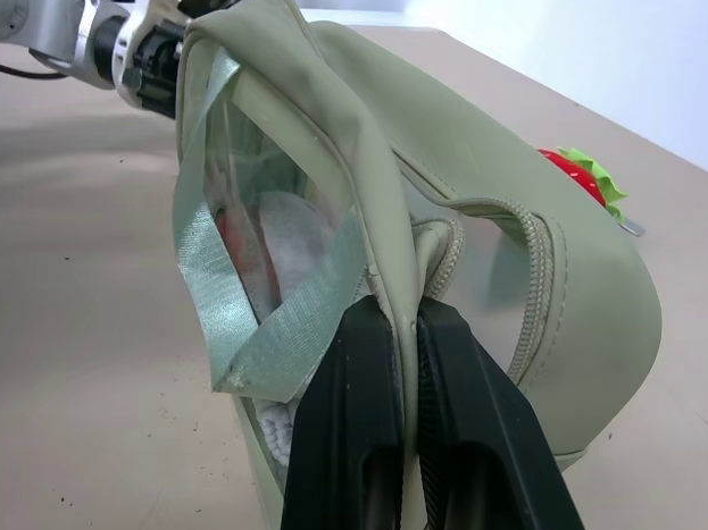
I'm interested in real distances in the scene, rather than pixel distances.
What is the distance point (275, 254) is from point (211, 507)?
0.110 m

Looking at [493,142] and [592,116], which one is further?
[592,116]

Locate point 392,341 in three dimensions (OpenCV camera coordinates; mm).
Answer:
(6, 12, 74)

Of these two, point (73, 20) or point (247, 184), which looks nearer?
point (247, 184)

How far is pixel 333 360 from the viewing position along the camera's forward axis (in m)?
0.071

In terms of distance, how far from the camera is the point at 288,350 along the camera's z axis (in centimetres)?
12.5

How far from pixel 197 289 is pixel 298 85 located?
0.327 ft

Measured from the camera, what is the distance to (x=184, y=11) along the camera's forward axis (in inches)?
12.47

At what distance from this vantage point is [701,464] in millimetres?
234

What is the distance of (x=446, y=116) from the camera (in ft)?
0.447

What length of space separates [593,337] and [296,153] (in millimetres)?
91

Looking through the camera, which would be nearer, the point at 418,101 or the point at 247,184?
the point at 418,101

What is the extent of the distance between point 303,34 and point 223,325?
0.370ft

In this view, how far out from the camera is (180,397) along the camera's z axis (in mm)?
221

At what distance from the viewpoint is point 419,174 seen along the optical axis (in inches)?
4.84

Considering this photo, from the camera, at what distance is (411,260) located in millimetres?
88

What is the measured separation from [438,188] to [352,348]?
6.1 cm

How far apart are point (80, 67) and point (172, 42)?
0.072 metres

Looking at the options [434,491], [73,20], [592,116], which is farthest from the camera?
[592,116]

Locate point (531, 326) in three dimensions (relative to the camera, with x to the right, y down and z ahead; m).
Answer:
(0.034, 0.012, 0.086)

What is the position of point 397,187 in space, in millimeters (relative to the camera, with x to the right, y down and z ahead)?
(10, -17, 100)

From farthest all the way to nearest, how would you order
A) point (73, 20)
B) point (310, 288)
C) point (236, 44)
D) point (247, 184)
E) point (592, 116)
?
point (592, 116) > point (73, 20) > point (247, 184) > point (236, 44) > point (310, 288)

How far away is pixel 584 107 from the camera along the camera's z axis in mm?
663
